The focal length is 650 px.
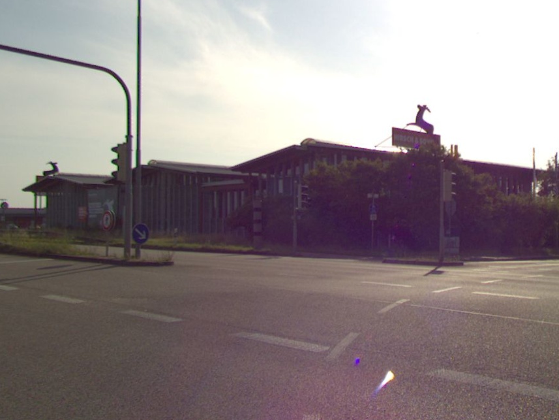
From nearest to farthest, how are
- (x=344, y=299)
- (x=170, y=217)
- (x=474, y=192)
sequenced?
(x=344, y=299) < (x=474, y=192) < (x=170, y=217)

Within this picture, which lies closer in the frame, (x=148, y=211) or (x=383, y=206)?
(x=383, y=206)

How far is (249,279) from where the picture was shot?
600 inches

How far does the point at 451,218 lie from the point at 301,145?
73.2 feet

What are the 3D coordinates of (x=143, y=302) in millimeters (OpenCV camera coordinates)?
(-2187, 1485, 11352)

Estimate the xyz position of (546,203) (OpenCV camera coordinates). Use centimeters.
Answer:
(1850, -44, 4284)

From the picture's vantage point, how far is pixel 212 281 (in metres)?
14.8

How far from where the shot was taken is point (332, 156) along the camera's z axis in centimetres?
5586

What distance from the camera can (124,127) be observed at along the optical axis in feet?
67.4

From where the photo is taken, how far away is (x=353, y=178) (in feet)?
123

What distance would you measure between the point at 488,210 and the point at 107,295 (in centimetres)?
2972

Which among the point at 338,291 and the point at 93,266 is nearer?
the point at 338,291

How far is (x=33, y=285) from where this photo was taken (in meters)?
15.0

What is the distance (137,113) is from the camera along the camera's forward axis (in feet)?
66.4

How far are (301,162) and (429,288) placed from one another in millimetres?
46418

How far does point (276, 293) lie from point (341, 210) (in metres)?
24.9

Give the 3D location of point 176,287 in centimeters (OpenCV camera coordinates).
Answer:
(-201, 151, 1369)

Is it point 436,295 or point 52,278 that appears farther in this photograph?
point 52,278

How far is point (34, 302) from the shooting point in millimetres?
11807

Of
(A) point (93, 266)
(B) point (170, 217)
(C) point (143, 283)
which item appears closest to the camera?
(C) point (143, 283)

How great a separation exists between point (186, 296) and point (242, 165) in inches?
1953

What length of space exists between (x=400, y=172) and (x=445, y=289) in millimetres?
24611

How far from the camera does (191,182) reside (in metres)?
73.1
